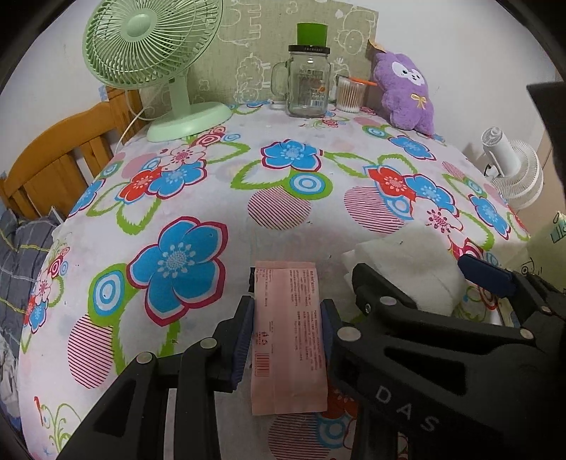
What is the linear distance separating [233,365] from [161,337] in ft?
0.240

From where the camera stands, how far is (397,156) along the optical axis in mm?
259

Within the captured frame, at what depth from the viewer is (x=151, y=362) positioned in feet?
0.198

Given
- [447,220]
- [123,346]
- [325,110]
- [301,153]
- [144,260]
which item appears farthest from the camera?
[325,110]

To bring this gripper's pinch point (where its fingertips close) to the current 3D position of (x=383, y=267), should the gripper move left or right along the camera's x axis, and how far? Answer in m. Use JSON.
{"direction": "right", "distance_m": 0.056}

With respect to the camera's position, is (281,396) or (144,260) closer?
(281,396)

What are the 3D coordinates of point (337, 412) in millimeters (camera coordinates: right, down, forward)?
(27, 87, 89)

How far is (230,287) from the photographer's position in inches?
5.34

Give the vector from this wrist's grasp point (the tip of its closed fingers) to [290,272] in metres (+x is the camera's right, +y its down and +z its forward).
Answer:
(0.003, -0.019, 0.003)

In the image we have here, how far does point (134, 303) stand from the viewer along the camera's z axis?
0.124 metres

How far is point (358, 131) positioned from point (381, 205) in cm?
19.2

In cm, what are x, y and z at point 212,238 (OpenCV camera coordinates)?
(-5.6, -0.7, 16.2)

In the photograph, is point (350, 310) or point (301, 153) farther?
point (301, 153)

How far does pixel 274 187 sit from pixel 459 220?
20.5 cm

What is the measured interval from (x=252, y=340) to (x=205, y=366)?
44 millimetres

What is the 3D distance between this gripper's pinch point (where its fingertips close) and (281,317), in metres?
0.017

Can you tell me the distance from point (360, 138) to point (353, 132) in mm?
24

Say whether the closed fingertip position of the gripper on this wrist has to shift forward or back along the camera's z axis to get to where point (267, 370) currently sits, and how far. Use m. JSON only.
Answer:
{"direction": "back", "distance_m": 0.034}

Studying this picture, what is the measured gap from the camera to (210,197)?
0.193 metres

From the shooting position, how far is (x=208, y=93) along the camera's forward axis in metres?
0.385

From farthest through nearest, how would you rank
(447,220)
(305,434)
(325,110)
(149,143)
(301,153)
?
1. (325,110)
2. (149,143)
3. (301,153)
4. (447,220)
5. (305,434)

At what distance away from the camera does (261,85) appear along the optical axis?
39.0cm

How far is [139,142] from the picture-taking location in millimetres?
310

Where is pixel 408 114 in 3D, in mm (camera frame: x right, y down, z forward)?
(245, -265, 323)

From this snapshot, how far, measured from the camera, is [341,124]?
0.326m

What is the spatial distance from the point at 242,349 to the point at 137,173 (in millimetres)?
278

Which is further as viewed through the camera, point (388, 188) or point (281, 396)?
point (388, 188)
